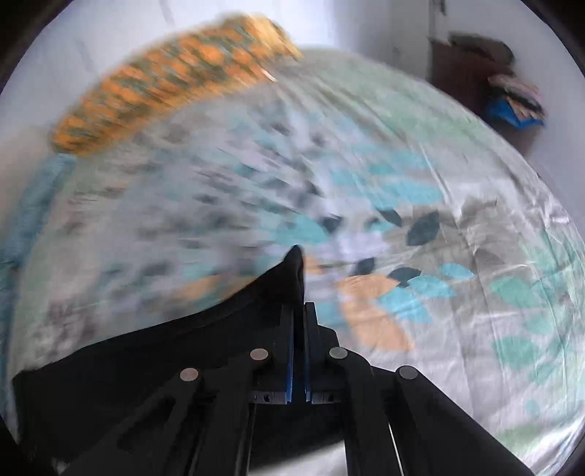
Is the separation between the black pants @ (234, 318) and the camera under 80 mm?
Nope.
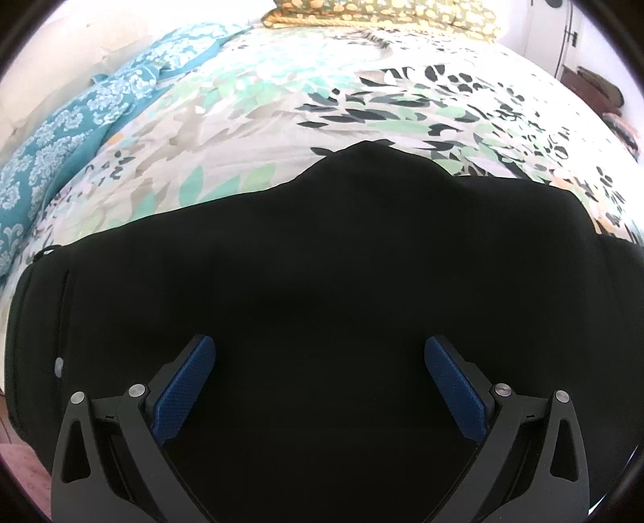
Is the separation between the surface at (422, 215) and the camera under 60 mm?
Nope.
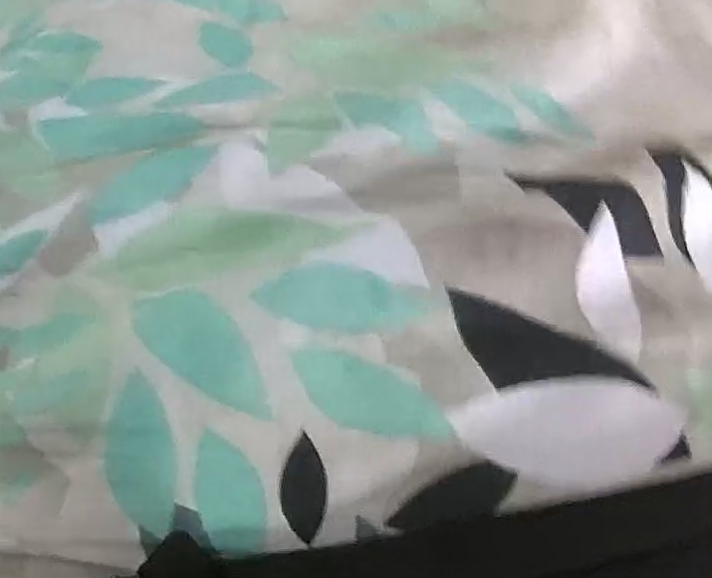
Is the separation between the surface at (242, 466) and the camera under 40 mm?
Nope.
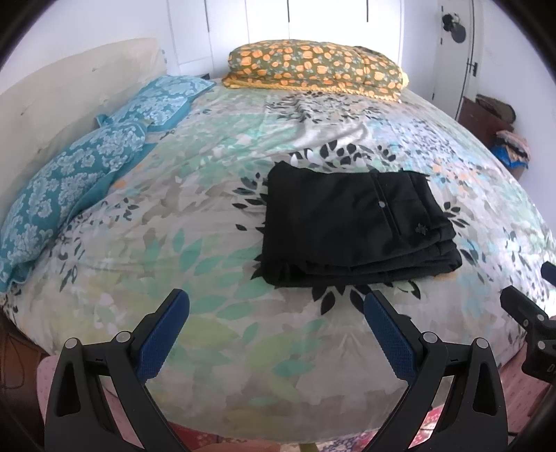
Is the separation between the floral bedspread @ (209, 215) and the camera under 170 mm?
Nope.
